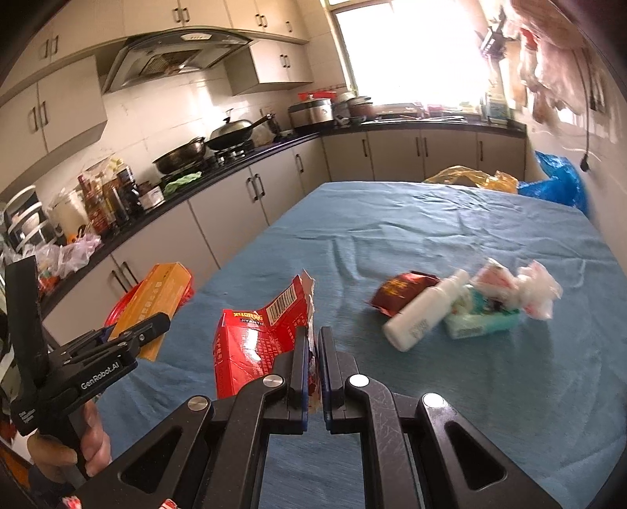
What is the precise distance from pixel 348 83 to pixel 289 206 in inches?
54.37

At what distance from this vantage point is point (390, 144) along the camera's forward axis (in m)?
1.371

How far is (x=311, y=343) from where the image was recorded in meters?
0.110

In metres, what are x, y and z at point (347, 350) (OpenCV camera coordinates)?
(0.035, 0.073, 0.207)

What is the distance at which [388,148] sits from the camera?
139.8 cm

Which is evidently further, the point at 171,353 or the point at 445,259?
the point at 445,259

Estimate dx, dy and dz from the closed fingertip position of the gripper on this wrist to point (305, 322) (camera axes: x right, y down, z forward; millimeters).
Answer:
(-3, -7, 3)

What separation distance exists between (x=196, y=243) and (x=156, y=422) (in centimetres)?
90.1

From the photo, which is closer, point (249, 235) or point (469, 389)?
point (469, 389)

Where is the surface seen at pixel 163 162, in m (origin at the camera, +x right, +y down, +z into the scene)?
(-0.730, -0.542, 0.962)

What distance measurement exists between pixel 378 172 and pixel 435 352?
5.264ft

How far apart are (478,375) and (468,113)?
79.25 inches

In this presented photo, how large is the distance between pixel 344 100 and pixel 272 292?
6.577 feet

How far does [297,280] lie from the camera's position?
158 mm

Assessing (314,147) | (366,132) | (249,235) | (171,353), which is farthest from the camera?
(314,147)

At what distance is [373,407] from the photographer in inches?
2.48

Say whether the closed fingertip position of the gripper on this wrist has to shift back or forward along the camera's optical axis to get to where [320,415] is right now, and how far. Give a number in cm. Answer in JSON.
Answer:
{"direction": "forward", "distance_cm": 3.2}

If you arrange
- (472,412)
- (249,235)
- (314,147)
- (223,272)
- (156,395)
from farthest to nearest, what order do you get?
(314,147), (249,235), (223,272), (156,395), (472,412)

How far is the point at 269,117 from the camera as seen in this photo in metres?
1.111

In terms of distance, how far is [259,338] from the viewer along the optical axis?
142 mm

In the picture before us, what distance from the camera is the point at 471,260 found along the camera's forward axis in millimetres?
255

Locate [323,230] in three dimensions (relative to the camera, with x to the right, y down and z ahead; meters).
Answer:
(0.025, -0.065, 0.396)

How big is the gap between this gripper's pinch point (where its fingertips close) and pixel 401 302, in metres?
0.108

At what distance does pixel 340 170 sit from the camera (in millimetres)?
1689

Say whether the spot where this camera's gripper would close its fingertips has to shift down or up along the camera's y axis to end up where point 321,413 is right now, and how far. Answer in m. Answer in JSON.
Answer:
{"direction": "down", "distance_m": 0.075}

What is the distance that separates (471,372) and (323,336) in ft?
0.483

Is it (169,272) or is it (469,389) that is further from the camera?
(169,272)
